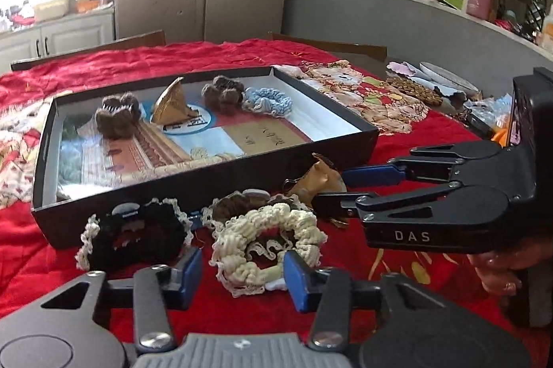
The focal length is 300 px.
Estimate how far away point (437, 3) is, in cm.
74.8
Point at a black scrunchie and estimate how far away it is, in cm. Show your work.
Location: (161, 239)
Endpoints: (130, 211), (139, 262)
Size in the image = sqrt((139 - 130)^2 + (262 - 211)^2) = 52 px
Physical size: about 3.4 cm
Depth = focal length * physical size / size in the image = 300 * 3.4 / 52 = 19.6 cm
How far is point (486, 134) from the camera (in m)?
0.475
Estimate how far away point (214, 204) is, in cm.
22.3
